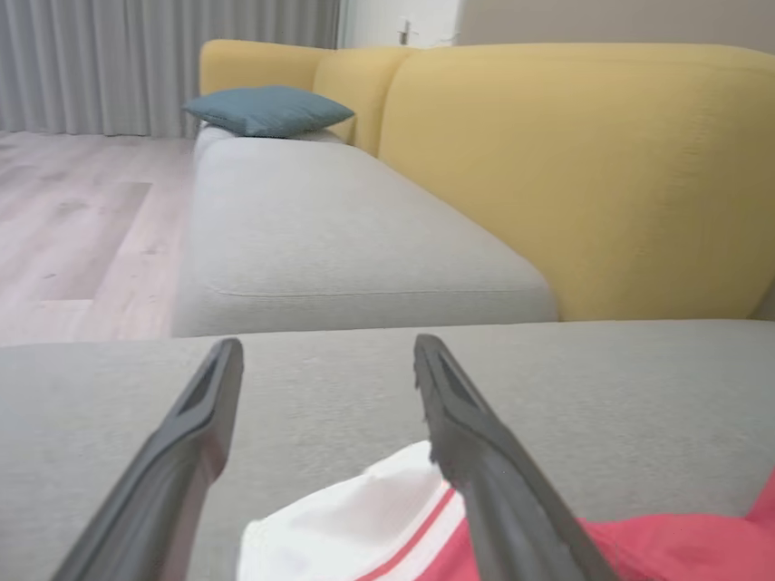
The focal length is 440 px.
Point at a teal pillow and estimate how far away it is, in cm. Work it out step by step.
Location: (278, 112)
Opposite edges: (188, 111), (353, 111)
Size in pixels = 353 - 188 = 165 px
True size ≈ 63.2 cm
Depth = focal length * true size / size in pixels = 440 * 63.2 / 165 = 168.5 cm
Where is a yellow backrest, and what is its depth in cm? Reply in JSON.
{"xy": [634, 158], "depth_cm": 59.0}
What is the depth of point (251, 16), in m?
3.124
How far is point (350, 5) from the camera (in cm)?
285.9
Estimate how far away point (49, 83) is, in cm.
304.2
